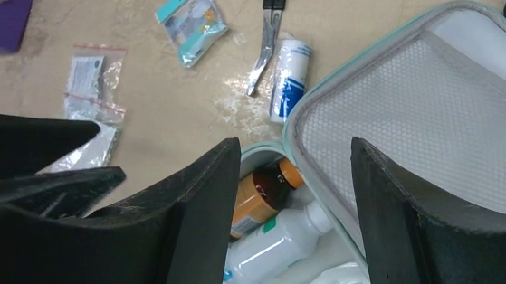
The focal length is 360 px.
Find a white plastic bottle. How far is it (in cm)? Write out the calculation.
Position in the image: (286, 238)
Endpoints: (266, 222), (294, 262)
Size in pixels = √((294 − 266)² + (262 − 222)²) = 49 px
Real size ≈ 4.1 cm
Distance from the camera = focal length × real size / size in pixels = 360 × 4.1 / 49 = 30.1 cm
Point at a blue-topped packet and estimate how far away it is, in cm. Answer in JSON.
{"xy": [192, 20], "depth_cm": 40.2}
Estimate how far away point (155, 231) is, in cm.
6.3
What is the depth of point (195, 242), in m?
0.086
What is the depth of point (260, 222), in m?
0.321
